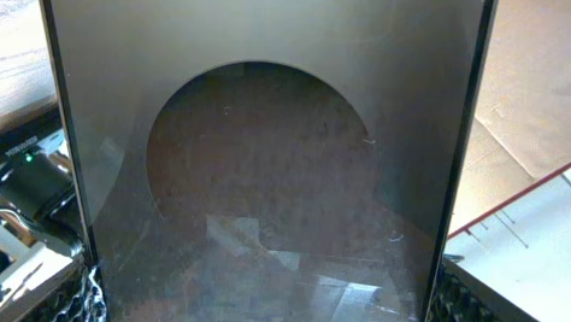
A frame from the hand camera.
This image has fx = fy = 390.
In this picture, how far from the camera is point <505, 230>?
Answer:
Maybe 348.1cm.
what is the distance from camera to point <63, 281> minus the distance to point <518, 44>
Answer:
Roughly -69.0cm.
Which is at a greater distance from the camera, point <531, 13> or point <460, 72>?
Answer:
I'd go with point <531, 13>.
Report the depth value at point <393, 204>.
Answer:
Somewhere near 8.7cm.
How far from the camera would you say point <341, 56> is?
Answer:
Roughly 7.4cm from the viewpoint.
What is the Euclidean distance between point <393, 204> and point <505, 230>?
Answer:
Best guess: 392.4cm.
